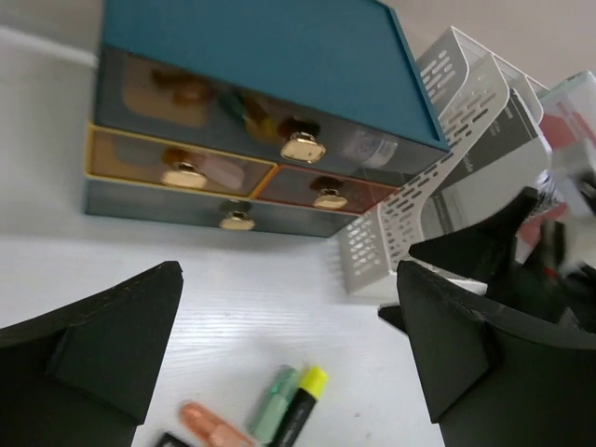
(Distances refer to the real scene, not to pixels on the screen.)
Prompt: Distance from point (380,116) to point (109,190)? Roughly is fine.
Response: 27 centimetres

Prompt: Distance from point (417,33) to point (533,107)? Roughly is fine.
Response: 21 centimetres

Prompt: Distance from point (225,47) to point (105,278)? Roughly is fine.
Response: 26 centimetres

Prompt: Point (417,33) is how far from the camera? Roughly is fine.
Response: 57 centimetres

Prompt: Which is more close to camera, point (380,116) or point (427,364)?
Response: point (427,364)

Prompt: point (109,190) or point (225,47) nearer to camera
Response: point (225,47)

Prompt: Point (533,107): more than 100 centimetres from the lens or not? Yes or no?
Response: no

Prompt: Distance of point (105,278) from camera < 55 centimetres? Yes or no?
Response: yes

